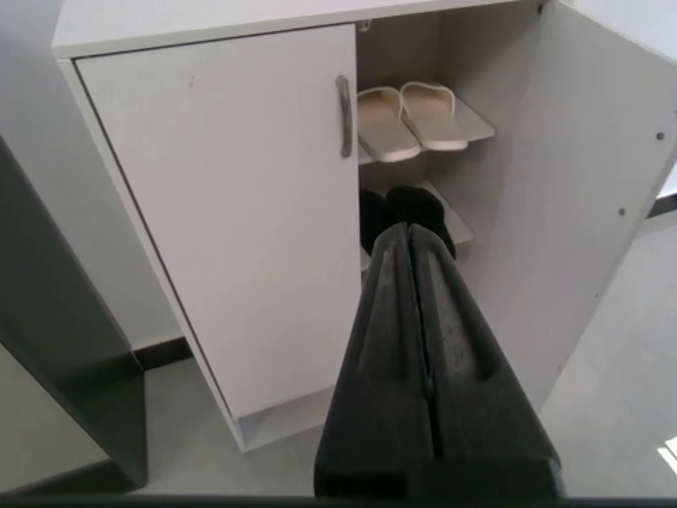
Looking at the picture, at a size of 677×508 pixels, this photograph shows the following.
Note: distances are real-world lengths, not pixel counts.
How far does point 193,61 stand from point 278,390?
0.577 m

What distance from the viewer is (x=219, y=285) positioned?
608mm

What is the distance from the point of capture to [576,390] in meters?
1.005

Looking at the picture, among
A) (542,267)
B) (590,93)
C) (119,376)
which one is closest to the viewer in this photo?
(590,93)

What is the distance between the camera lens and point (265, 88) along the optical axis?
1.505 feet

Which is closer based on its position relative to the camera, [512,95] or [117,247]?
[512,95]

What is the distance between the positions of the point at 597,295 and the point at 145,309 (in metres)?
0.850

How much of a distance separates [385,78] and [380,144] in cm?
24.6

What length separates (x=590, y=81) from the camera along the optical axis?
0.521 m

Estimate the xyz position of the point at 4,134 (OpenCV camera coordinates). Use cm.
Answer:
(-46.9, -16.8, 69.1)

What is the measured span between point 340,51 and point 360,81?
1.230 ft

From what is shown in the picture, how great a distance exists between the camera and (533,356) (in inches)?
30.55

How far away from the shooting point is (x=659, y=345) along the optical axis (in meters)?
1.075

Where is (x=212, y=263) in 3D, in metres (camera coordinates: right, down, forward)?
(-0.153, 0.011, 0.579)

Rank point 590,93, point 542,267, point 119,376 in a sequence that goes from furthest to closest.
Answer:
1. point 119,376
2. point 542,267
3. point 590,93

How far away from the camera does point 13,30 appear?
24.29 inches

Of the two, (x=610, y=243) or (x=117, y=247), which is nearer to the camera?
(x=610, y=243)

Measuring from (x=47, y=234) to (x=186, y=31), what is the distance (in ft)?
1.668

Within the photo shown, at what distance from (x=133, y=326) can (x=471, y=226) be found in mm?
733

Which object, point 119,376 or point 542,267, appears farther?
point 119,376

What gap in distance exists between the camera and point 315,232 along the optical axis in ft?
1.983

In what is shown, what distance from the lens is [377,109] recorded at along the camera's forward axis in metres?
0.689

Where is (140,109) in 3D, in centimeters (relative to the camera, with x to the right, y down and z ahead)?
(-17.7, -13.0, 43.1)
